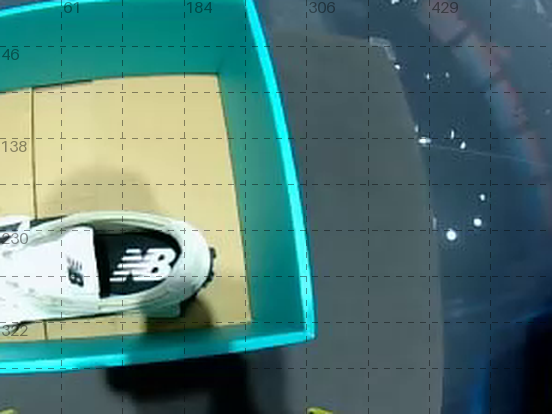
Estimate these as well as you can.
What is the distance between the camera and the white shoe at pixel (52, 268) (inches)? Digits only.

10.0

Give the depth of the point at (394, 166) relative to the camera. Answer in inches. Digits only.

20.4

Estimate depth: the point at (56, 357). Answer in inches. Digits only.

8.7

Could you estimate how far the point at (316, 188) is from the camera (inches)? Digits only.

18.3

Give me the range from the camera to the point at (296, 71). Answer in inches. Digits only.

19.6

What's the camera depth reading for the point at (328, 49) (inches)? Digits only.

20.8

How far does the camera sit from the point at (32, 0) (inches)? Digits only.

15.9

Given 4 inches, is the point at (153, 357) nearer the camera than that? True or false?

False

